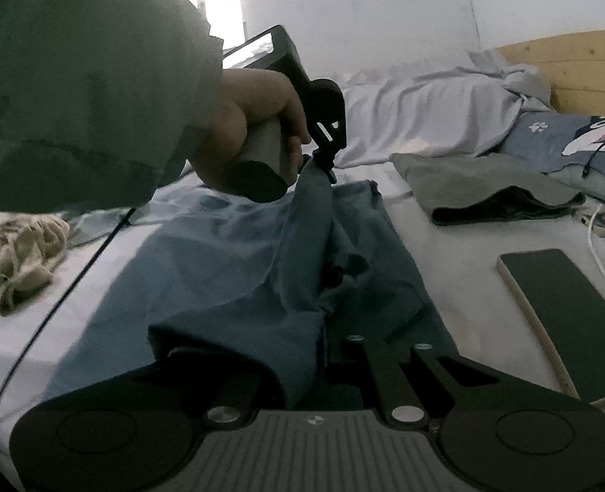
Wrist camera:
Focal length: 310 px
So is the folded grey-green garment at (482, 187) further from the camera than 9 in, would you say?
Yes
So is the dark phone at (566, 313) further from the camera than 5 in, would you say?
Yes
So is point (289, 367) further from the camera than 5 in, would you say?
No
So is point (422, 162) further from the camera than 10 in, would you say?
Yes
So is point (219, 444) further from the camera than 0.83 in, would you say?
Yes
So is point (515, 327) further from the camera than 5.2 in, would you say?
Yes
